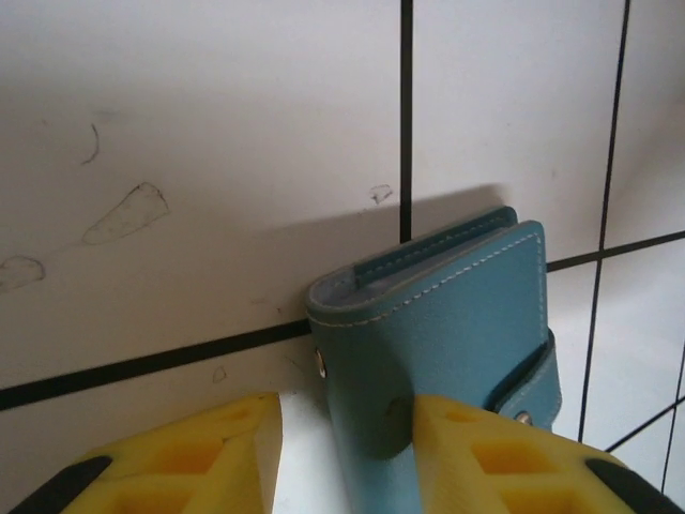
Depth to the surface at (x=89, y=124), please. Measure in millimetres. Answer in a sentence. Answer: The distance between the lens and the surface at (x=89, y=124) is 71 mm.
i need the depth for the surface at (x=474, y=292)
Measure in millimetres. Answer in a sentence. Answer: In camera coordinates, the surface at (x=474, y=292) has a depth of 99 mm.
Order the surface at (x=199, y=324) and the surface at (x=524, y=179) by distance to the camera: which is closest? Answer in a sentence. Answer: Between the surface at (x=199, y=324) and the surface at (x=524, y=179), the one more in the foreground is the surface at (x=199, y=324).
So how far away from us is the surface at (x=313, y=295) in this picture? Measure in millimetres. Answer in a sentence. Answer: From the viewpoint of this photo, the surface at (x=313, y=295) is 93 mm away.
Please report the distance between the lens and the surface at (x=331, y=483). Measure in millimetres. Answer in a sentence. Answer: Along the camera's viewing axis, the surface at (x=331, y=483) is 113 mm out.
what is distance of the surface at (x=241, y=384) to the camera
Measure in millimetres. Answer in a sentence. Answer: From the lens, the surface at (x=241, y=384) is about 94 mm away.
